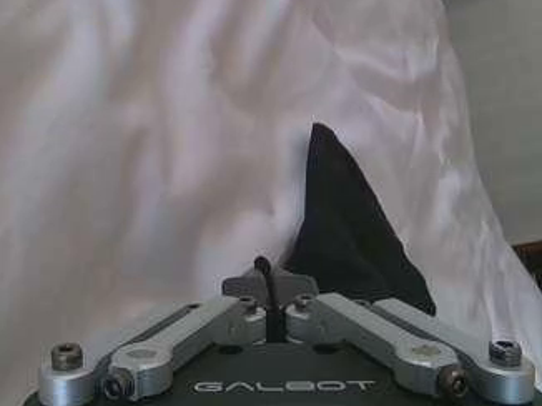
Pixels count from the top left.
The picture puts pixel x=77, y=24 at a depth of 18 cm.
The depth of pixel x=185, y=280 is 22 cm.
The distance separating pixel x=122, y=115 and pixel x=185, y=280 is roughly 6 cm.
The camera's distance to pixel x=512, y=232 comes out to 374 cm.
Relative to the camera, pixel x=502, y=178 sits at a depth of 363 cm.
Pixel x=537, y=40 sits 329 cm from the camera.
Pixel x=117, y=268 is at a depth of 18 cm.
